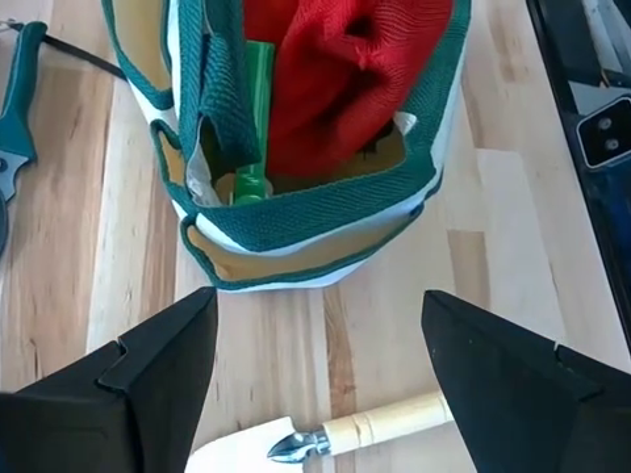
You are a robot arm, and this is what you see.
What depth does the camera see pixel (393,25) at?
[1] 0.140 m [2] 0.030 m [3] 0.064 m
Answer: 1
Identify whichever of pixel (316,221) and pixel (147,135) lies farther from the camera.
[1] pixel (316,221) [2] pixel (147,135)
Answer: 2
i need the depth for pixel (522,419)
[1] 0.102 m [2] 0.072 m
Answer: 2
